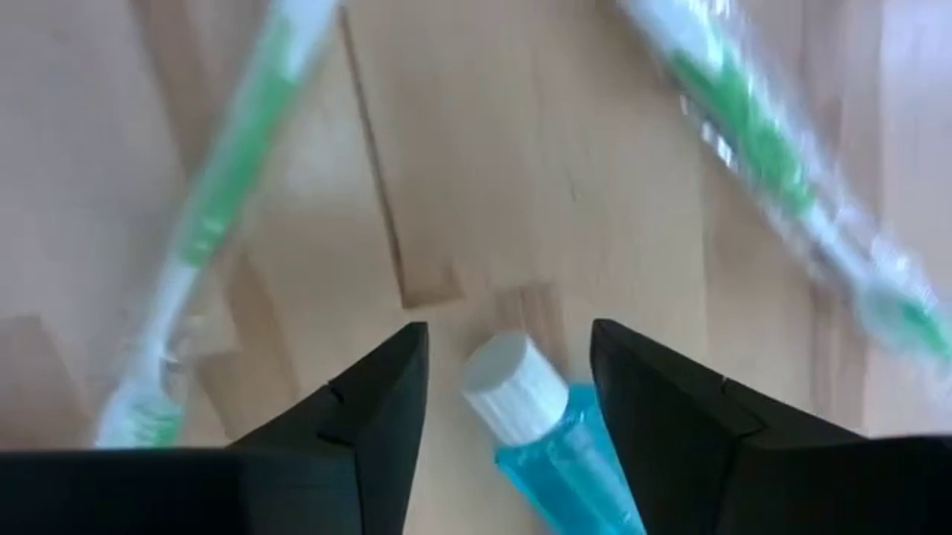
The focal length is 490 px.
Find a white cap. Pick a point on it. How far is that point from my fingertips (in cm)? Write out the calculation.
Where the fingertips would meet: at (519, 346), depth ≈ 10.9 cm
White cap: at (513, 385), depth ≈ 12.7 cm
Forward = object depth − fingertip depth = 12.7 − 10.9 = 1.8 cm
Right of the fingertips ≈ 0.0 cm
Down from the fingertips ≈ 1.3 cm
Distance = √(forward² + right² + down²) = √(1.8² + 0.0² + 1.3²) = 2.2 cm
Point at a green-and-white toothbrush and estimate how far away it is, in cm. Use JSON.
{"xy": [143, 413], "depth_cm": 12.1}
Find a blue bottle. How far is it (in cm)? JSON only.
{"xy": [557, 459], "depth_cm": 13.6}
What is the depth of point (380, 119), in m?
0.12
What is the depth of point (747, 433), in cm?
6.1
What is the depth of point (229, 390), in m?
0.13
